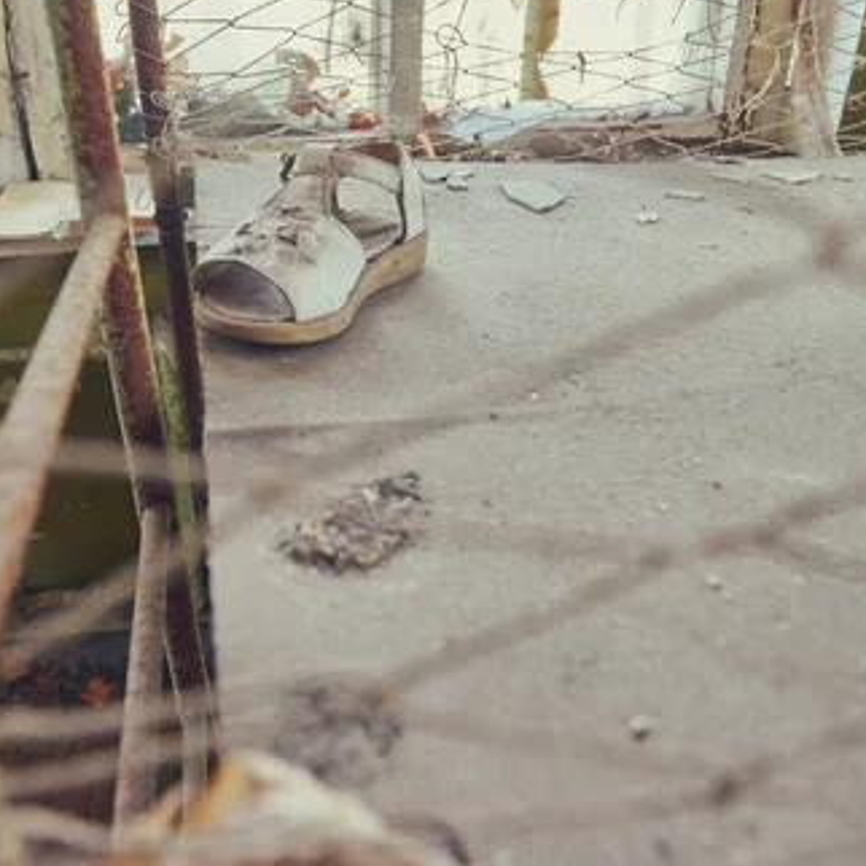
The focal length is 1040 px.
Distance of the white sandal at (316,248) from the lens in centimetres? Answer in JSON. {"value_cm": 80.1}
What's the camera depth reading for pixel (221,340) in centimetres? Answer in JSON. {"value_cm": 80.7}
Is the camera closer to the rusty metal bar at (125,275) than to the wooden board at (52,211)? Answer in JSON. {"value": true}
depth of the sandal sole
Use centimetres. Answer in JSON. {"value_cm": 78.4}
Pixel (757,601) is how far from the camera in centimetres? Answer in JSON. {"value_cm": 54.6}
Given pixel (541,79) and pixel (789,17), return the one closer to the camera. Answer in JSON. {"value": "pixel (789,17)"}
